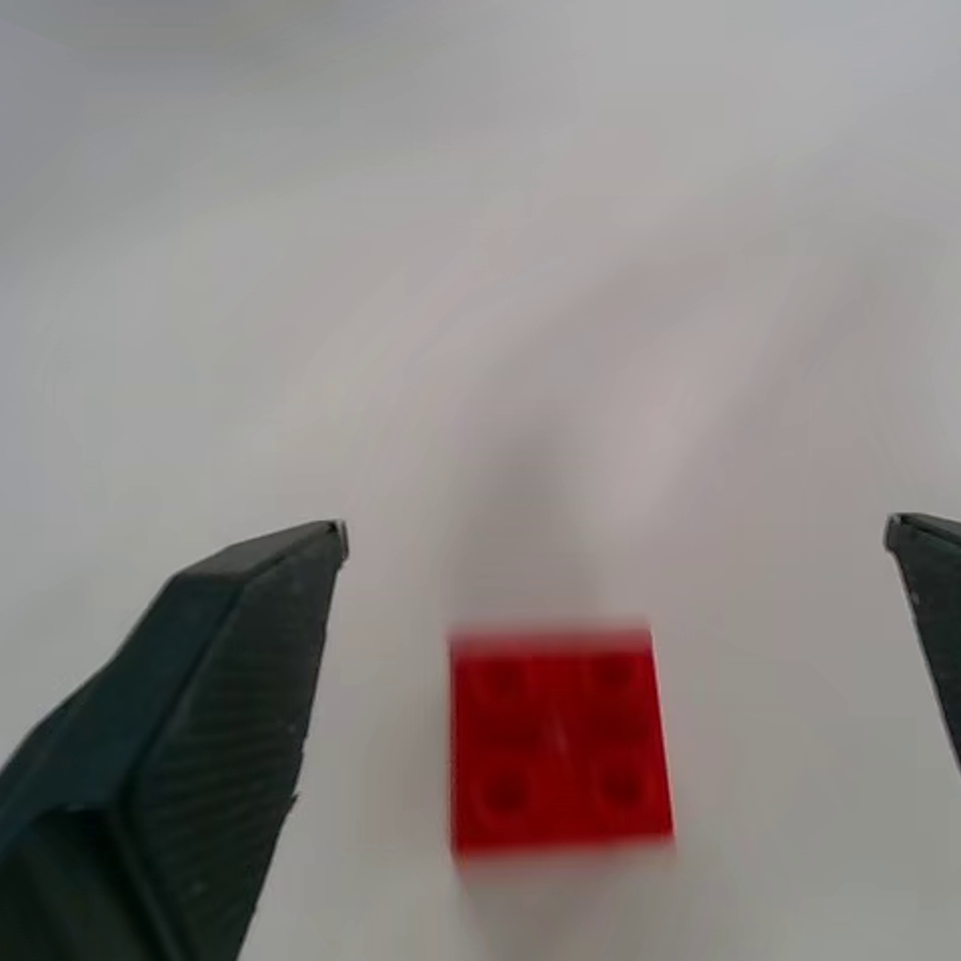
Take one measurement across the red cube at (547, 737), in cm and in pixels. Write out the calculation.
Physical span ≈ 3.1 cm
Edges: (452, 747), (661, 727)
Apparent span = √((661 - 452)² + (747 - 727)²) = 210 px
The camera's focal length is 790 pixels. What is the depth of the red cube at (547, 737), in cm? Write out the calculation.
Distance = focal length · physical span / apparent span = 790 · 3.1 / 210 = 11.7 cm
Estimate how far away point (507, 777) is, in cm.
11.5
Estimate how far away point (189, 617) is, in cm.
6.9
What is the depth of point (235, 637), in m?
0.070
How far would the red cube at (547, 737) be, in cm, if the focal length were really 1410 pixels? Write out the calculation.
Distance = focal length · physical span / apparent span = 1410 · 3.1 / 210 = 20.8 cm
